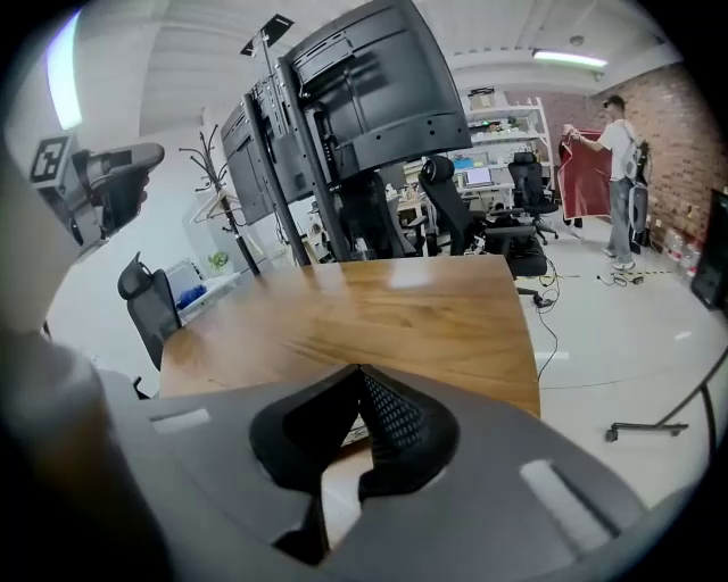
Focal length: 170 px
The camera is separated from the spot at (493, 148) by 1.887 meters.
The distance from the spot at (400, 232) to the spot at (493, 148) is 2.731 meters.
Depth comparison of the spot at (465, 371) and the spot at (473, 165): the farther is the spot at (473, 165).
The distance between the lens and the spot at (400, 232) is 1.022 meters.
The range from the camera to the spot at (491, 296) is 0.208 meters.
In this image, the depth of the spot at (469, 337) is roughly 0.169 meters.
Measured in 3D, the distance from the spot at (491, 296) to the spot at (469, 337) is 0.085 meters.
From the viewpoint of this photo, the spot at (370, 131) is 0.406 meters away.
